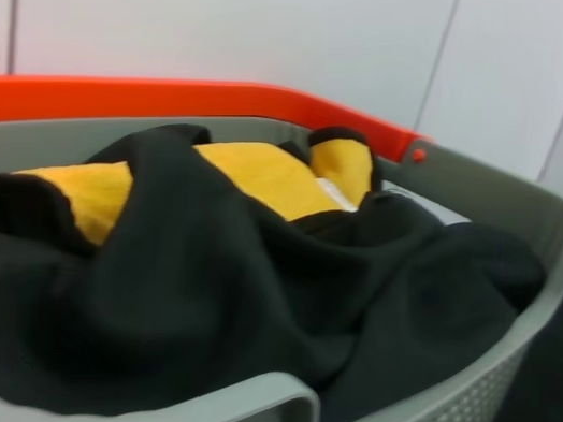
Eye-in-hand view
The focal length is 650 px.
Query: Point (154, 56) is how far from the camera? I need it in centimeters. A rough figure will do.
Result: about 42 cm
Query: Say the depth of the dark cloth at (215, 294). I need it in centimeters. A rough figure will do.
Result: about 20 cm
Query: please estimate depth for point (178, 347)
I need it in centimeters. A rough figure will do.
Result: about 19 cm
